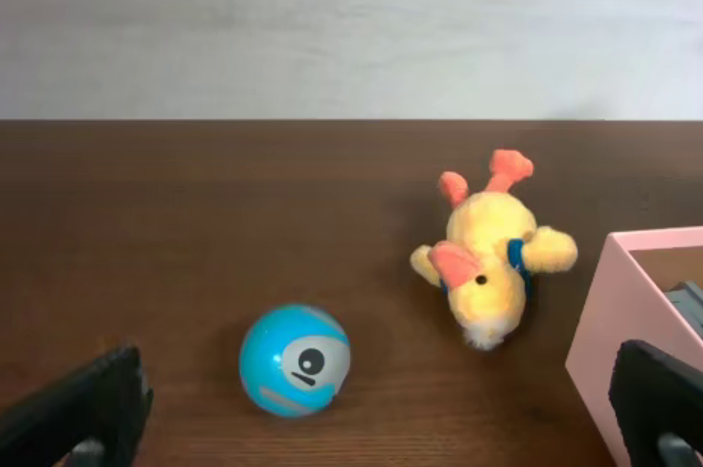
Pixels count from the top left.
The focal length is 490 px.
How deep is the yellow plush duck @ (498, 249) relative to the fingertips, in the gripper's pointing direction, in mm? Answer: 208 millimeters
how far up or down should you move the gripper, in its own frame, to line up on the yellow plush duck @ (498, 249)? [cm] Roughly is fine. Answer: 10 centimeters down
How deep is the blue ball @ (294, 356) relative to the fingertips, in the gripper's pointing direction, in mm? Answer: 110 millimeters
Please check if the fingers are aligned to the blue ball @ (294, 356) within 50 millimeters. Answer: No
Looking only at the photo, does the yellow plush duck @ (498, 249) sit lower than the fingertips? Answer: No
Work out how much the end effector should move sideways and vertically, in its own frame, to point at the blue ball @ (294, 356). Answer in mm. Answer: 44 millimeters left, 104 millimeters down
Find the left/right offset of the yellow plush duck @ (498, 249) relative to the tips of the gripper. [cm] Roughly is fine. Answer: 8 centimeters right
